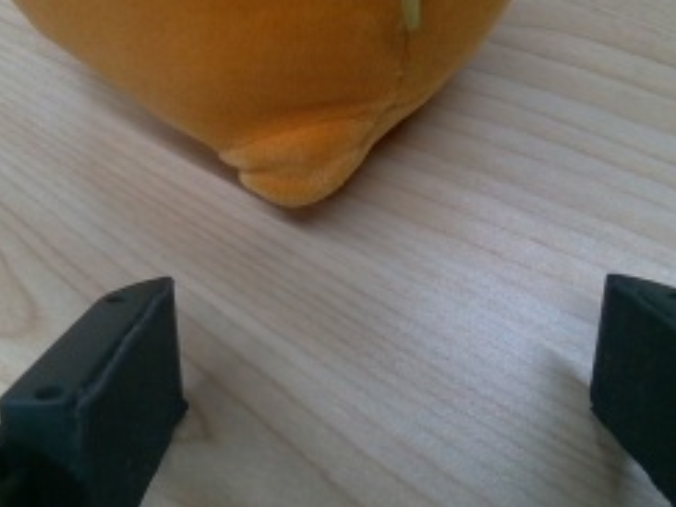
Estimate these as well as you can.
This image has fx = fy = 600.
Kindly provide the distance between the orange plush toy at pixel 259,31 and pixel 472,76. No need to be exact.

approx. 8 cm

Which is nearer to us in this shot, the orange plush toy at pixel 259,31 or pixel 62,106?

the orange plush toy at pixel 259,31

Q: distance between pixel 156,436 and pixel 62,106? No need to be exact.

approx. 10 cm

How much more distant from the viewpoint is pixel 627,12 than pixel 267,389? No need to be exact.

approx. 5 cm

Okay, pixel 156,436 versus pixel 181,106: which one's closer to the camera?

pixel 156,436

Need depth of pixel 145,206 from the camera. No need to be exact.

approx. 13 cm

